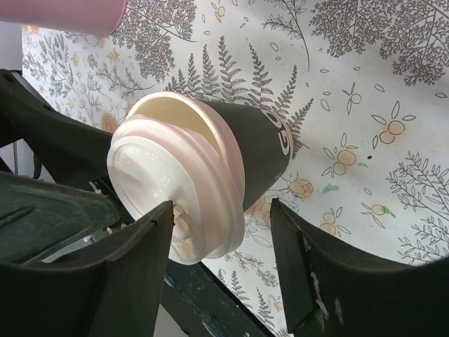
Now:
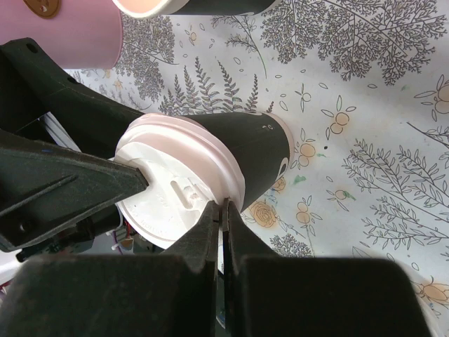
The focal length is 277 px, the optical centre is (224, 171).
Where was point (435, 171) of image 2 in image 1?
out of view
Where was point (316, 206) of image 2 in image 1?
[346, 218]
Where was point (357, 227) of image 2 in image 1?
[392, 245]
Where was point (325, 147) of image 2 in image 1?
[369, 157]
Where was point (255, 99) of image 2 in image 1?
[291, 93]
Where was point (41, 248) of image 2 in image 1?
hidden
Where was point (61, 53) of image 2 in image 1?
[50, 8]
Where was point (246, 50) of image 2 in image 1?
[288, 36]
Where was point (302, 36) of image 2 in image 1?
[363, 28]
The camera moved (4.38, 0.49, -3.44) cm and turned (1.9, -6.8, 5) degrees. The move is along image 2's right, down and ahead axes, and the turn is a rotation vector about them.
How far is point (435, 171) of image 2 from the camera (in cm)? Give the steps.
Match in image 1: out of view, so can't triangulate
Depth ~ 17.0 cm
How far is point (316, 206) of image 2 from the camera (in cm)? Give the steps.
Match in image 1: (346, 218)
Lens distortion: small
With the camera's turn undone = (346, 218) rotated by (-1.9, 6.8, -5) degrees = (393, 218)
Disparity in x = 393 - 316 = 77 px
Pixels from centre = 393 - 224 = 169 px
Depth = (focal length * move right - pixels from centre * move ahead) / disparity = (277 * 4.38 - 169 * (-3.44)) / 77 = (1213.26 - (-581.36)) / 77 = 1794.62 / 77 = 23.3 cm
